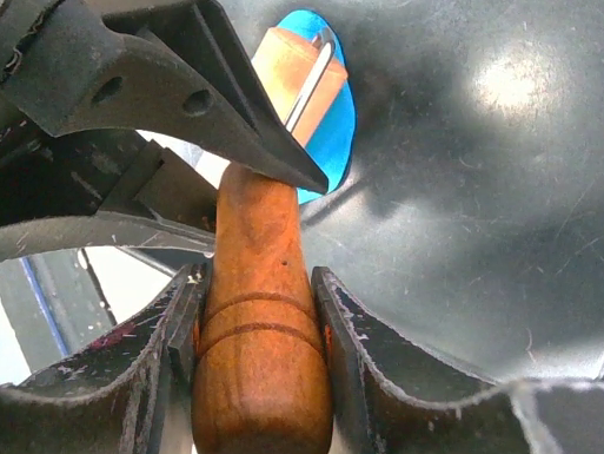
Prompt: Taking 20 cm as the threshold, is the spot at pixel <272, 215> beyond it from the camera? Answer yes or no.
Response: no

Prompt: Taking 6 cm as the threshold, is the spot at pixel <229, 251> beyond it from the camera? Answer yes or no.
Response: yes

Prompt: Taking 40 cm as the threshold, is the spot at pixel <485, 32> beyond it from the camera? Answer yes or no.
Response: no

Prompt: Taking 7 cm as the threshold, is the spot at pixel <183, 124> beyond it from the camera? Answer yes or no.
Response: yes

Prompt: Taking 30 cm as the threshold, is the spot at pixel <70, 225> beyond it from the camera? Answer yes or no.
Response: no

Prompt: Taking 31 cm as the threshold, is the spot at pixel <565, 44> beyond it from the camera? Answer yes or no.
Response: no

